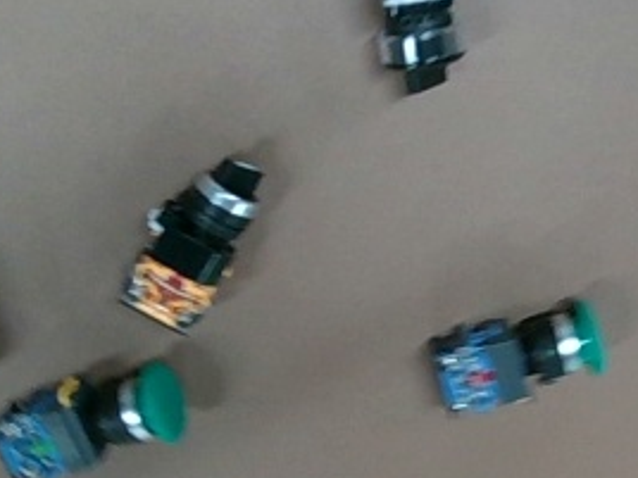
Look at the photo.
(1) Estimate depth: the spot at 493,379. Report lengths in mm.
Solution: 420 mm
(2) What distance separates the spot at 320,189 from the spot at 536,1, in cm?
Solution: 12.6 cm
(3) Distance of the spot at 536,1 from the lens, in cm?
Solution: 39.6 cm
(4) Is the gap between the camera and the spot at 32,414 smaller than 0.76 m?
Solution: yes
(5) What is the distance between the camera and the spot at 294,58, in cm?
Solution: 40.5 cm
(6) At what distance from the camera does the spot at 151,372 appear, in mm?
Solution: 427 mm
